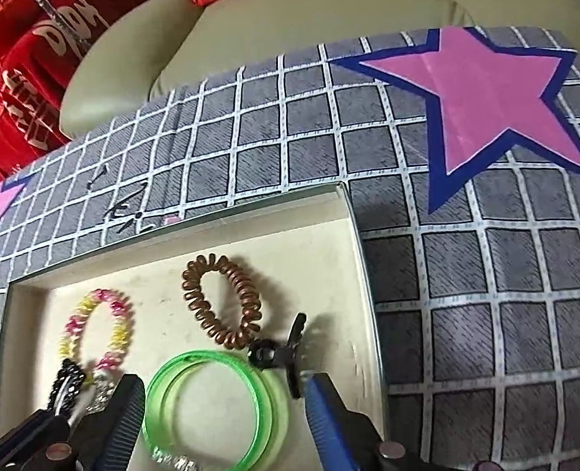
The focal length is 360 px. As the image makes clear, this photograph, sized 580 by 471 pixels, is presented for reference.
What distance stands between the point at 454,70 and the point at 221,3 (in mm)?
619

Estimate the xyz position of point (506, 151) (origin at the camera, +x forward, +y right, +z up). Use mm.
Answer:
(202, 146, 61)

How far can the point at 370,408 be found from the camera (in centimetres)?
15.9

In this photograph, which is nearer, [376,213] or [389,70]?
[376,213]

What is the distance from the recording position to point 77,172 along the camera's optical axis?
1.092ft

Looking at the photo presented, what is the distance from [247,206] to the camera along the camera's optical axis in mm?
196

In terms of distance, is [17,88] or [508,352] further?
[17,88]

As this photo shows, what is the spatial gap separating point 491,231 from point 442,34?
198 mm

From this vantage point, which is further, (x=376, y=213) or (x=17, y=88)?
(x=17, y=88)

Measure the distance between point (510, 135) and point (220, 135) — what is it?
0.220m

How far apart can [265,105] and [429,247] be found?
171 millimetres

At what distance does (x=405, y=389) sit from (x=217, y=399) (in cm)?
10.3

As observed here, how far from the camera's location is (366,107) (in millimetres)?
246

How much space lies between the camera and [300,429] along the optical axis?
6.38 inches

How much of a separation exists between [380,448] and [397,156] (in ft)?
0.608

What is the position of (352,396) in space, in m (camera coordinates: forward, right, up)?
(0.164, 0.034, -0.079)

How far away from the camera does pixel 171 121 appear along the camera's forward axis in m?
0.305

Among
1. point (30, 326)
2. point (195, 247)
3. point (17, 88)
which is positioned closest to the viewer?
point (195, 247)

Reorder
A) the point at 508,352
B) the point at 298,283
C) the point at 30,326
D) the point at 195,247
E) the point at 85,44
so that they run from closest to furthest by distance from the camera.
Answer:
1. the point at 508,352
2. the point at 298,283
3. the point at 195,247
4. the point at 30,326
5. the point at 85,44

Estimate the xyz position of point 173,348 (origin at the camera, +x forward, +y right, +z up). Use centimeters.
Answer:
(20.1, -7.1, -6.9)

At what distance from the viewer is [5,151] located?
2.611ft

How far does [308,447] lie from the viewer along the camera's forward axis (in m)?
0.157

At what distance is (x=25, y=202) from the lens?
353 mm
